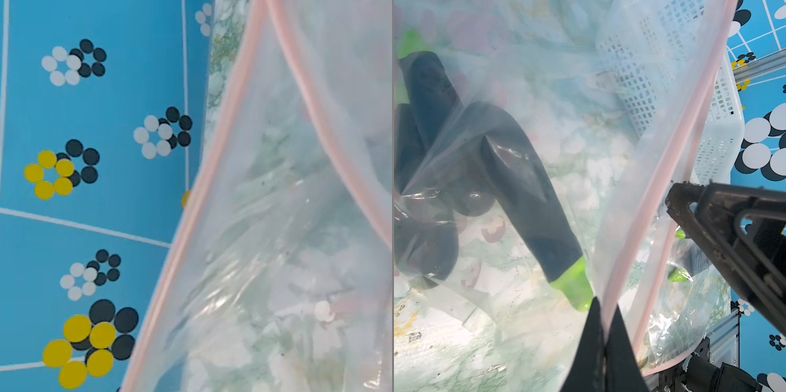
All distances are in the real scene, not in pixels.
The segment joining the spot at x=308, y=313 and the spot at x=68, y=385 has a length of thirty-one centimetres.
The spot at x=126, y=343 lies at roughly sixty-two centimetres from the camera.
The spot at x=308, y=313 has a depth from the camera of forty centimetres.
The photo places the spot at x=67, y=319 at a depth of fifty-nine centimetres.
